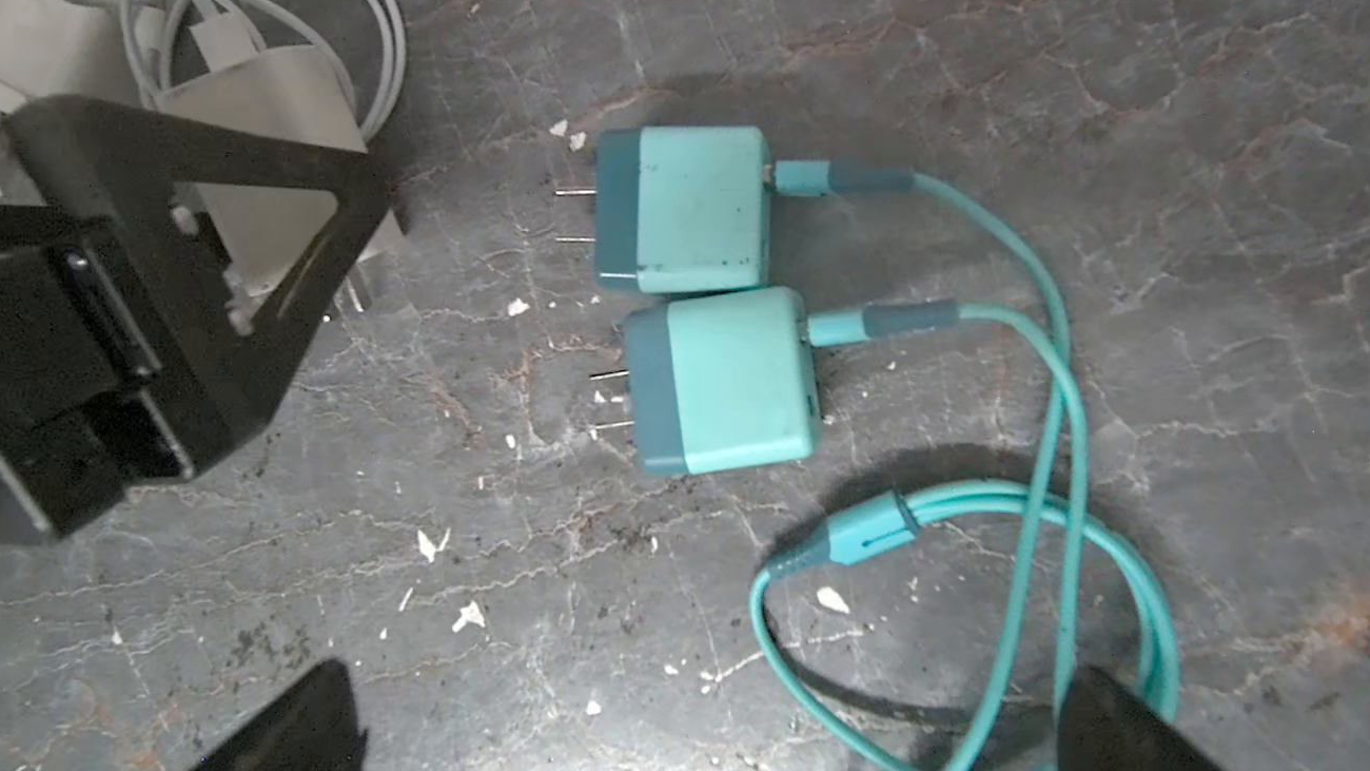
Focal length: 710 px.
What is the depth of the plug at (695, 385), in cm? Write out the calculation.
True span ≈ 4.8 cm
Edge pixels: (629, 395), (812, 369)
Span in the image = √((812 - 629)² + (395 - 369)²) = 185 px
Distance = focal length · true span / span in the image = 710 · 4.8 / 185 = 18.4 cm
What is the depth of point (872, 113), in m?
0.200
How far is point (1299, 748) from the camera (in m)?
0.169
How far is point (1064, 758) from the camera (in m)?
0.093
